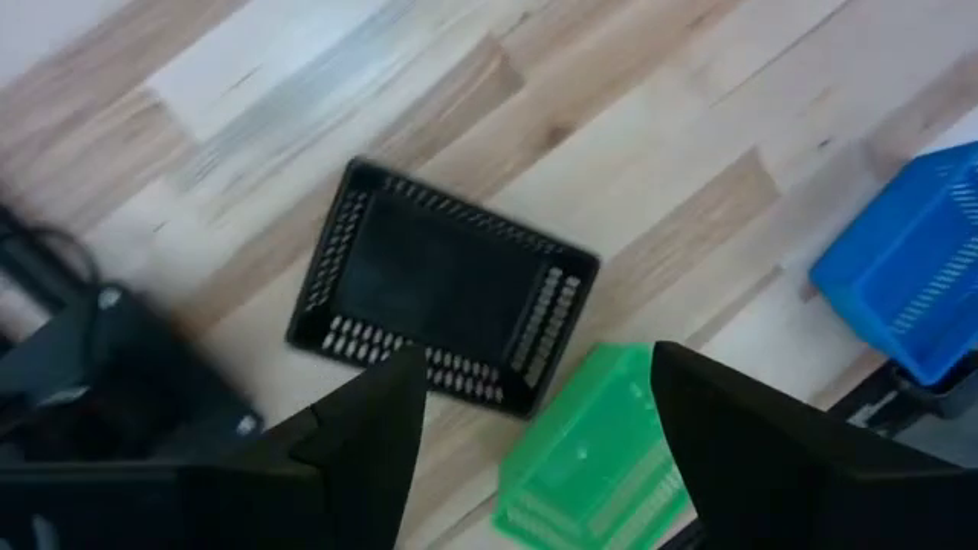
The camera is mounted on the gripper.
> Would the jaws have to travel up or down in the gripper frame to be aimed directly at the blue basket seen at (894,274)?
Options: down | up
down
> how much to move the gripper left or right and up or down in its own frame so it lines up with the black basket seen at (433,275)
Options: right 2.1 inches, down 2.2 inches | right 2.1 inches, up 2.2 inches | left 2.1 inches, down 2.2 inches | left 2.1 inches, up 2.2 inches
left 2.1 inches, down 2.2 inches
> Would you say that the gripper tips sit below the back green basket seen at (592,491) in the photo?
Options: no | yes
no
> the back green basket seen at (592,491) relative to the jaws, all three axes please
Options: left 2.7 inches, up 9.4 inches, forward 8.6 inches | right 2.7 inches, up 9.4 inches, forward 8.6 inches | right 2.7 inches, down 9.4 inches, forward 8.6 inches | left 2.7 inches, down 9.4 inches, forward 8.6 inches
right 2.7 inches, down 9.4 inches, forward 8.6 inches
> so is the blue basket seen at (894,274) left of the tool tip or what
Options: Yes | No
No
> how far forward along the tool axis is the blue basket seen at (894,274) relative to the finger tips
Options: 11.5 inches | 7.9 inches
11.5 inches
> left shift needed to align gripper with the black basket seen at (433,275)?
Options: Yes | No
Yes
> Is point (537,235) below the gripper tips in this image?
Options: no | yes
no
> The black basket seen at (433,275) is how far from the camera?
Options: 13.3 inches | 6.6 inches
13.3 inches
